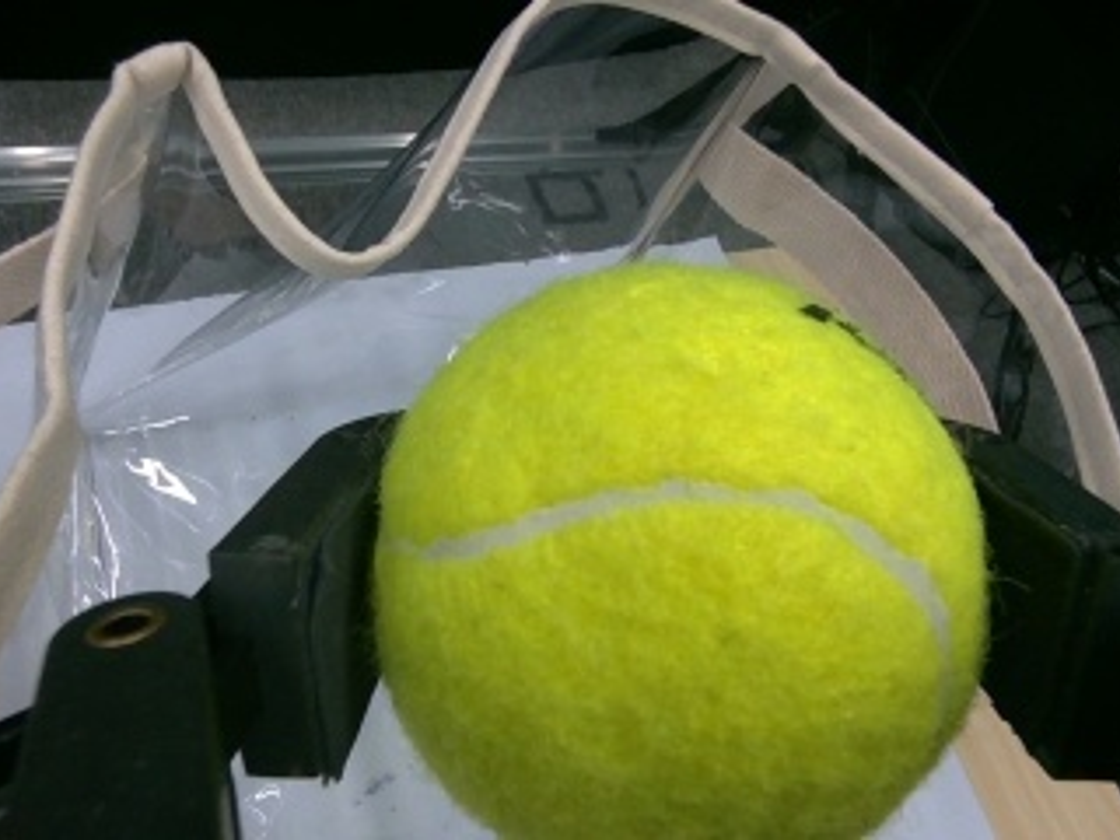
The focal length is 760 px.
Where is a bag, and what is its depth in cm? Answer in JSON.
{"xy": [253, 306], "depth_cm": 35.4}
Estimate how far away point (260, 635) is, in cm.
6.8
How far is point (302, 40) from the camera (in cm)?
112.9
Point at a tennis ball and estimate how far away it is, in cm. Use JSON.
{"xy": [680, 565], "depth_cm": 6.0}
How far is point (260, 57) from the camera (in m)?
1.147
